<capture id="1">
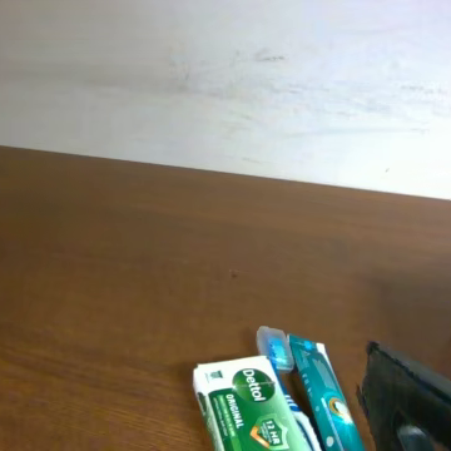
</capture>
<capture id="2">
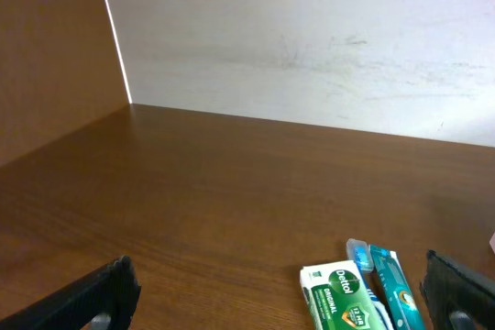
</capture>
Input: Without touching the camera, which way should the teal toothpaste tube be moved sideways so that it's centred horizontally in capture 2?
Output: Left.
